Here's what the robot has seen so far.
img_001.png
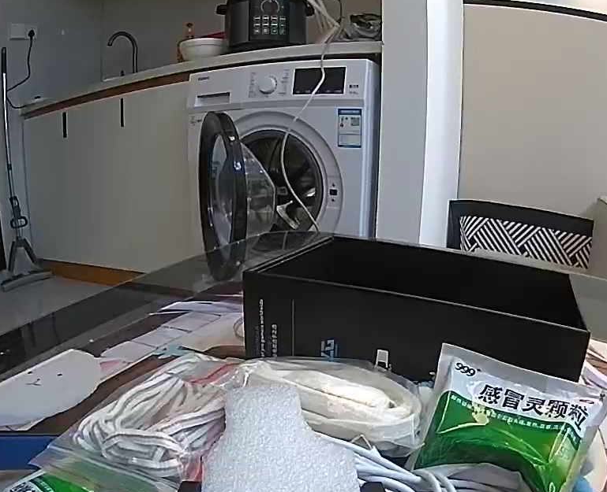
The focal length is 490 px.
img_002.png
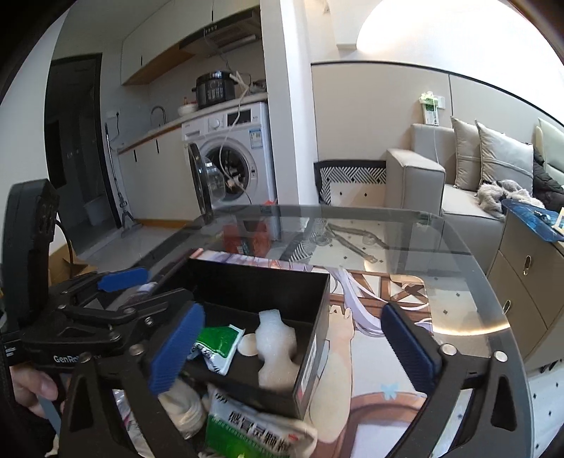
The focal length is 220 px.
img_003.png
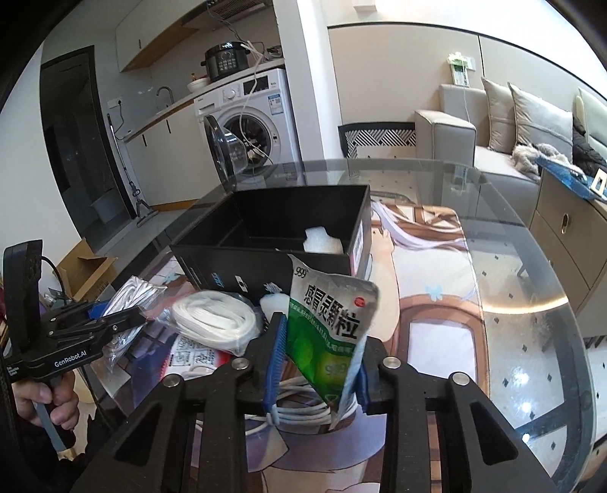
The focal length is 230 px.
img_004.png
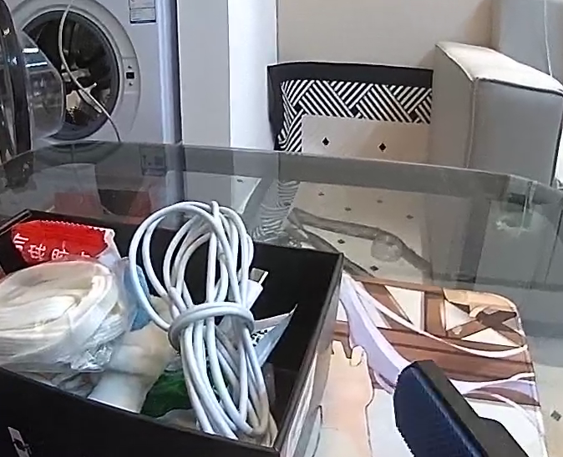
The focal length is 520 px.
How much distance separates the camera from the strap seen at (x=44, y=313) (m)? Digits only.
0.18
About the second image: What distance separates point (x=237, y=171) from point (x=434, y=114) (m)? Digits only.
1.37
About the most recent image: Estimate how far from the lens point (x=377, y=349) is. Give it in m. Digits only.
0.28
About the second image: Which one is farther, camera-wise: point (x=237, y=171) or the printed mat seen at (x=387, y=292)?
point (x=237, y=171)
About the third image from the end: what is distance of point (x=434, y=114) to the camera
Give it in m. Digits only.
1.03
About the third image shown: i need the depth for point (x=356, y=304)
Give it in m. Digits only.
0.08
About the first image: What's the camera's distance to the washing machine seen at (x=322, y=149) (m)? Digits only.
1.34
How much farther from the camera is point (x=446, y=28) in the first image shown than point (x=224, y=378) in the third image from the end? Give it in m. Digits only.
1.26
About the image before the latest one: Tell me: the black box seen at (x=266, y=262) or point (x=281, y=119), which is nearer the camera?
black box seen at (x=266, y=262)
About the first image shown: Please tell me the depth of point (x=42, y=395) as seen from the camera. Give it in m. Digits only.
0.26
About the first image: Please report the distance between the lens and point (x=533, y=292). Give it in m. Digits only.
0.30
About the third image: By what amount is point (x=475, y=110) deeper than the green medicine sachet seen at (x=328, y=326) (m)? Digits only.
0.85
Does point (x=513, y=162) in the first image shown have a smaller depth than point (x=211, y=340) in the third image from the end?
No.
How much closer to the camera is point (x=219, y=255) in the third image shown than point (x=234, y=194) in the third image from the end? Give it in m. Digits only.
1.08
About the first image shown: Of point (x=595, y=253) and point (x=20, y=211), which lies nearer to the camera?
point (x=595, y=253)
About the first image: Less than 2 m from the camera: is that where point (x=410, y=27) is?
Yes.
